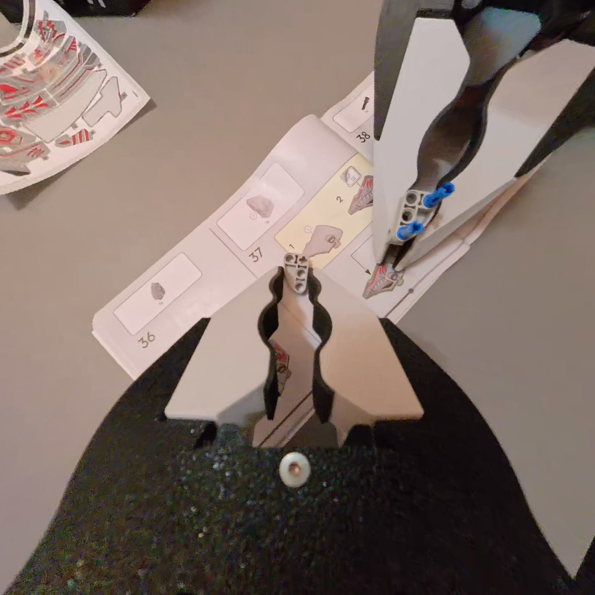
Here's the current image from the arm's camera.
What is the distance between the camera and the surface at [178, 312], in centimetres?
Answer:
Estimated at 15.2 cm.
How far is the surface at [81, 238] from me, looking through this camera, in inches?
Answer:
Roughly 6.3 in from the viewpoint.
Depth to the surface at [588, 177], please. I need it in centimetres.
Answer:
Approximately 16.5 cm.
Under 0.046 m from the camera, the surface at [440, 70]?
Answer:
no
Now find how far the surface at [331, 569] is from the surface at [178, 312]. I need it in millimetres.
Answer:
141 mm
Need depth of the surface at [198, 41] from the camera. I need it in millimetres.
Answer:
Around 182 mm.
